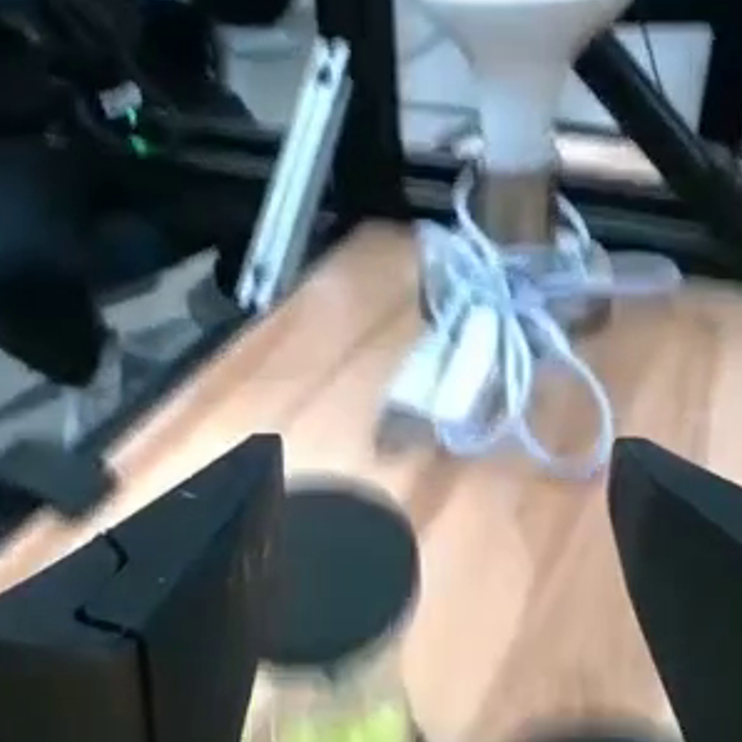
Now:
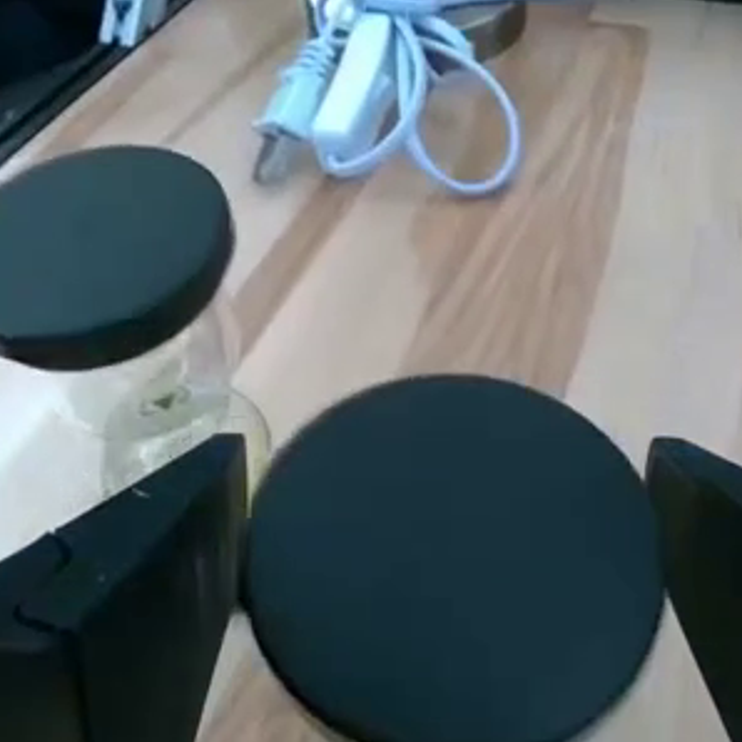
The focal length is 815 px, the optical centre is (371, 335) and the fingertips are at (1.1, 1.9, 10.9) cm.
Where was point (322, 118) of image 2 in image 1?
[441, 401]
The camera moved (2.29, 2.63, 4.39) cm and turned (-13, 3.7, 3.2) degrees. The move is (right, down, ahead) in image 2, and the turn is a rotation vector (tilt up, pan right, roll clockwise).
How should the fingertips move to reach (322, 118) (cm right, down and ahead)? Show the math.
Match in image 1: (441, 401)
Lens distortion: small
Corrected for the turn = (441, 401) rotated by (13, -3.7, -3.2) degrees = (387, 213)
Disparity in y = 213 - 118 = 95 px
Pixels from centre = 213 - 335 = -122 px
Depth = (focal length × move down - pixels from centre × move ahead) / disparity = (815 × 2.63 - (-122) × 4.39) / 95 = (2143.45 - (-535.58)) / 95 = 2679.03 / 95 = 28.2 cm
Right of the camera = (x - centre x) × depth / focal length = (322 - 371) × 28.2 / 815 = -1.7 cm
Down from the camera = (y - centre y) × depth / focal length = (118 - 335) × 28.2 / 815 = -7.5 cm
Offset = (right, down, depth) - fingertips = (-1.7, -7.5, 28.2) - (1.1, 1.9, 10.9) = (-2.8, -9.4, 17.3) cm
Between the fingers? no
